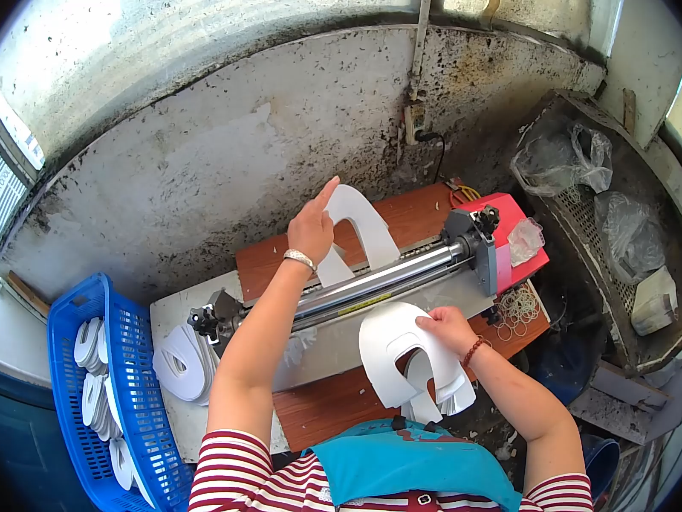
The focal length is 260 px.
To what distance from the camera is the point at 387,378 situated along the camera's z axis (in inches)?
16.75

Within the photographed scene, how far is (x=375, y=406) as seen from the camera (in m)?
0.565

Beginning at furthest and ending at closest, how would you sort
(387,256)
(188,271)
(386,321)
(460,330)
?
1. (188,271)
2. (387,256)
3. (386,321)
4. (460,330)

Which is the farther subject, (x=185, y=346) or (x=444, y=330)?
(x=185, y=346)

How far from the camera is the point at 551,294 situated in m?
1.023

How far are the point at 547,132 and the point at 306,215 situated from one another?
3.144 ft

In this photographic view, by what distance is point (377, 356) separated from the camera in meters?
0.429

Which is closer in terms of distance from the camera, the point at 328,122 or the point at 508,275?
the point at 508,275

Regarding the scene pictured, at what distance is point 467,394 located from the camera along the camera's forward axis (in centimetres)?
52.8

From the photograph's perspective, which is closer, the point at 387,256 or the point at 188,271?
the point at 387,256

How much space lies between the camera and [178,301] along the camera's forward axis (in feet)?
2.376

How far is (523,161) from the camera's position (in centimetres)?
70.8

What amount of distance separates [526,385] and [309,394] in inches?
19.38

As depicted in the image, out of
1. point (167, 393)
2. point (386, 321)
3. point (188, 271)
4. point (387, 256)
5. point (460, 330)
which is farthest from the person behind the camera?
point (188, 271)

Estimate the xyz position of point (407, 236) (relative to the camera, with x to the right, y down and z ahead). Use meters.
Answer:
(0.200, -0.057, 0.765)

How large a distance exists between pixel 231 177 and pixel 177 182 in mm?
156

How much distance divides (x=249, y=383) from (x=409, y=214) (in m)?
0.670

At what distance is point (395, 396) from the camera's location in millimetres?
429

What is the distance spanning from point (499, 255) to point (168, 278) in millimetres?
1113

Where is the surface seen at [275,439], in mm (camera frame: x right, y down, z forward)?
(-171, 474, 541)

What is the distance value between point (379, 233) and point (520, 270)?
0.336 m

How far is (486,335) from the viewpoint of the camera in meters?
0.613

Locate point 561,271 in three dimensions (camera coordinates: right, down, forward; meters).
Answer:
(1.204, 0.094, 1.054)
